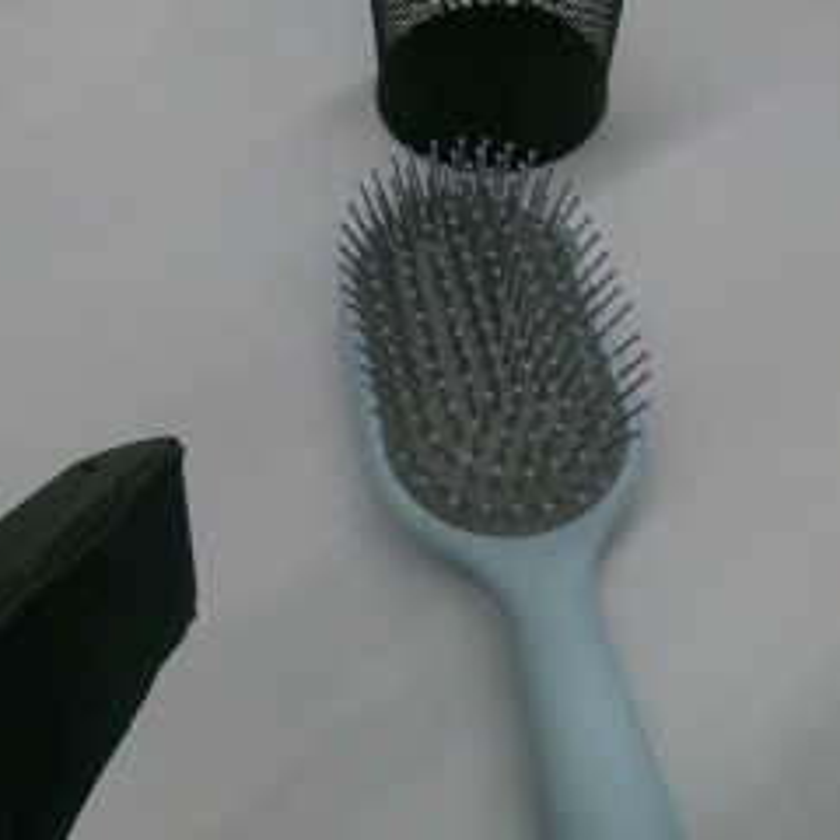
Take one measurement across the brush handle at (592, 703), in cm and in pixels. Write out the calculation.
Real size ≈ 2.3 cm
Endpoints: (532, 722), (629, 693)
Size in the image = √((629 - 532)² + (722 - 693)²) = 101 px
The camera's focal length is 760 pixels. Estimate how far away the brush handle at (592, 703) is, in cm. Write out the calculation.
Distance = focal length · real size / size in the image = 760 · 2.3 / 101 = 17.3 cm
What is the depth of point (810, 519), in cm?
19.8
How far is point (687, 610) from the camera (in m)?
0.187
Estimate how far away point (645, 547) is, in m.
0.194
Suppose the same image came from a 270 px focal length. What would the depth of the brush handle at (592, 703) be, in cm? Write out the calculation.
Distance = focal length · real size / size in the image = 270 · 2.3 / 101 = 6.1 cm
